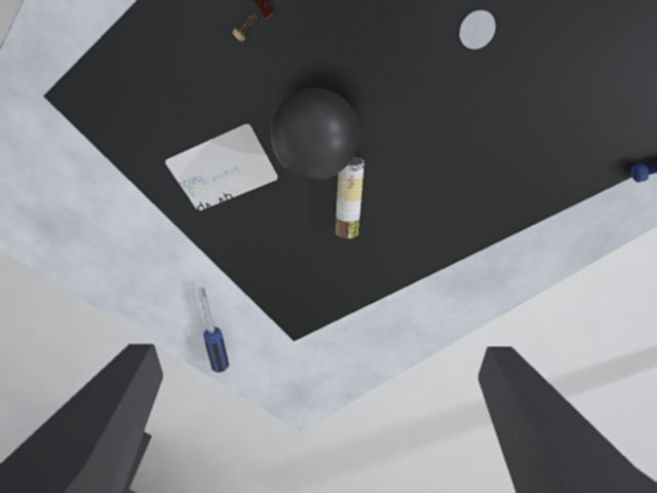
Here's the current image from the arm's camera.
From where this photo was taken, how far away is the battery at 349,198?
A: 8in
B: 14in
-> B: 14in
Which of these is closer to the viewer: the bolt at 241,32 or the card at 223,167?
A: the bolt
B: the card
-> A: the bolt
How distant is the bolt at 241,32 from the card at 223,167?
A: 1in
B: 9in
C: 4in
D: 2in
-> C: 4in
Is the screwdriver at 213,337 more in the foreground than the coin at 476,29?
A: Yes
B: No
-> B: No
